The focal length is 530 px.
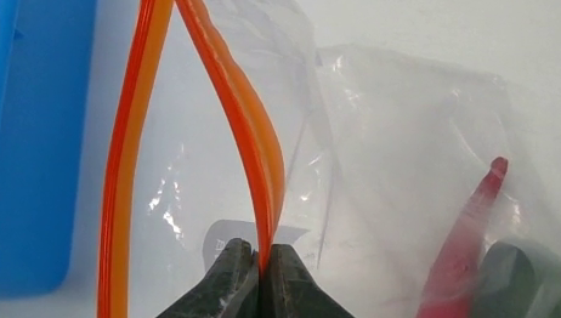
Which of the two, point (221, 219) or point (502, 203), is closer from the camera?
point (502, 203)

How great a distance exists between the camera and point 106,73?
46.8cm

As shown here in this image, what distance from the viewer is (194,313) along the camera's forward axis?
9.0 cm

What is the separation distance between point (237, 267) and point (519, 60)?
1.014 feet

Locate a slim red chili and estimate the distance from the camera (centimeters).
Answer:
(460,253), 32.6 centimeters

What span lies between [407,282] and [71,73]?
12.30 inches

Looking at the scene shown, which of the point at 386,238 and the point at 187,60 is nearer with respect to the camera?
the point at 386,238

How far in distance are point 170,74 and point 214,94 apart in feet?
0.156

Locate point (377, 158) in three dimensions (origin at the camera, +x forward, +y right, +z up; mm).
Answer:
(365, 67, 0)

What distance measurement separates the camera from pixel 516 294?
0.306 metres

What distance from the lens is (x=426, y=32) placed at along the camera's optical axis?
385 mm

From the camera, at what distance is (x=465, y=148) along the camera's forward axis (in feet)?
1.142

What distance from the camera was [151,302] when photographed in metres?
0.380

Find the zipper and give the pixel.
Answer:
(254, 119)

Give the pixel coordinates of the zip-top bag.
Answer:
(390, 131)

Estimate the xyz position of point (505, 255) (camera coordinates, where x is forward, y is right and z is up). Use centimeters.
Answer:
(31.6, 13.6, -5.9)

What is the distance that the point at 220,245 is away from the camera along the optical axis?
1.239 feet

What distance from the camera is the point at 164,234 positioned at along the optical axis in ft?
1.297

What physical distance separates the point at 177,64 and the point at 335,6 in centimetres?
13.8

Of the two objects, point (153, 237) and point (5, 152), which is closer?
point (5, 152)
